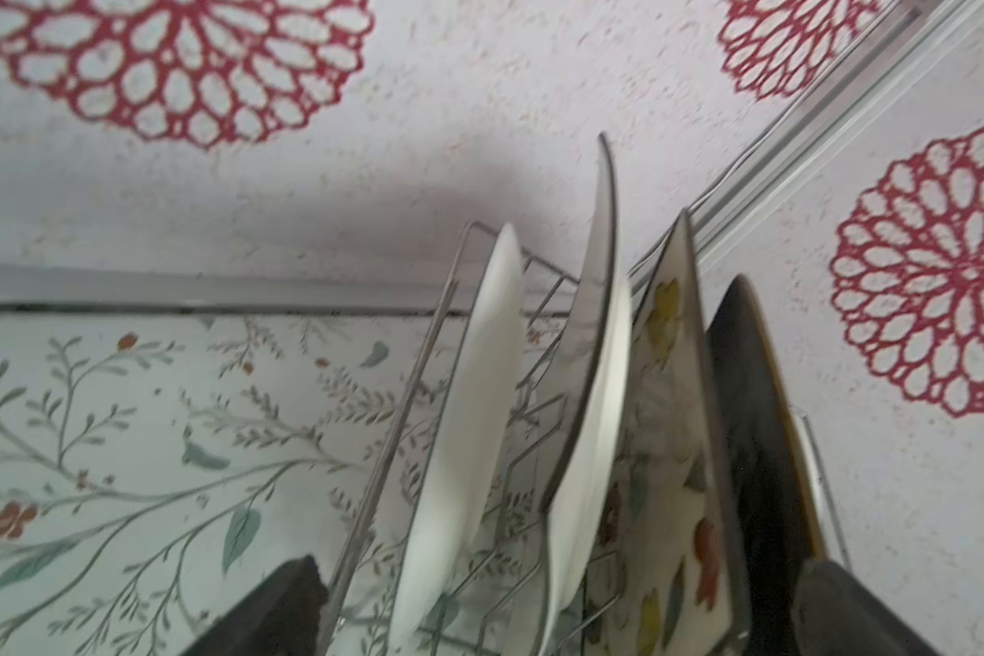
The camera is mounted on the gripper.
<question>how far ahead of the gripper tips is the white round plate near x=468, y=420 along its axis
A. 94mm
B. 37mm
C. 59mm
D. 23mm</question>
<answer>A</answer>
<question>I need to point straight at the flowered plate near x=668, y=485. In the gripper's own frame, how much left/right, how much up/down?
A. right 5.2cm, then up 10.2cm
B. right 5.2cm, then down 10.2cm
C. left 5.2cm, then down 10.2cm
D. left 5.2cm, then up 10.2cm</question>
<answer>B</answer>
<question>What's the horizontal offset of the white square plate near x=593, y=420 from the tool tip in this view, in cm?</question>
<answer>Right 1.1cm.</answer>
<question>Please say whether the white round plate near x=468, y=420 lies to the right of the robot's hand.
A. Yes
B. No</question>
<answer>B</answer>
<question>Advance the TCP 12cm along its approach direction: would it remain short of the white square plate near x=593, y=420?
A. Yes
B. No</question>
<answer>B</answer>
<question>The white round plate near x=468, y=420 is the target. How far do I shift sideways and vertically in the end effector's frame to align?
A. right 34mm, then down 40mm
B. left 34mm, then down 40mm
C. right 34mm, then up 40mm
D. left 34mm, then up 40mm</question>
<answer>B</answer>
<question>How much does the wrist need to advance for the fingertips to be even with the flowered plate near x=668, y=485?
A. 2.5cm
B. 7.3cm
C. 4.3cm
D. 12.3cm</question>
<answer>D</answer>
